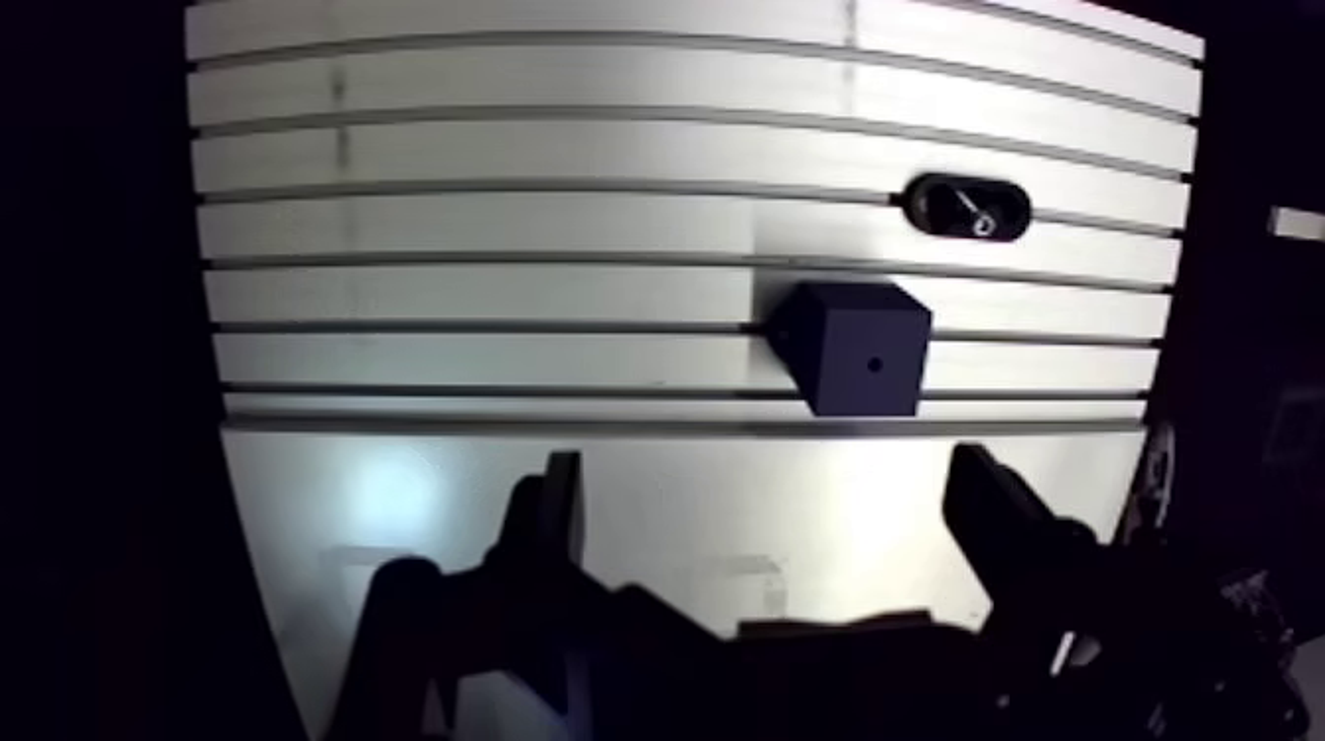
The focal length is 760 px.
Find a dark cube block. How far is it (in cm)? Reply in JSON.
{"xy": [844, 328], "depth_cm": 46.3}
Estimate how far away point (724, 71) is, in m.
0.467
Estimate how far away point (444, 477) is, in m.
0.558
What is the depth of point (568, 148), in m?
0.482
